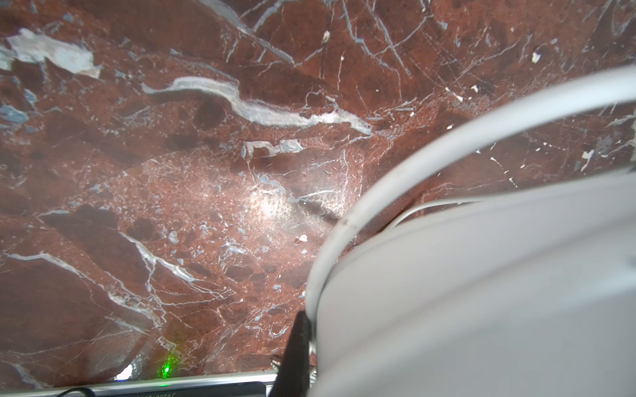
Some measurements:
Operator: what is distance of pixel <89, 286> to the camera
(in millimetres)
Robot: Close to 151 millimetres.
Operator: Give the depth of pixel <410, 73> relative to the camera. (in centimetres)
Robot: 13.3 centimetres, roughly.
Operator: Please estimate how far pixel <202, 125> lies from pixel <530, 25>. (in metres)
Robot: It comes to 0.203 metres.
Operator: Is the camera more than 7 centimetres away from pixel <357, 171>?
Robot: yes
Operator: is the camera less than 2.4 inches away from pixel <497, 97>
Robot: no
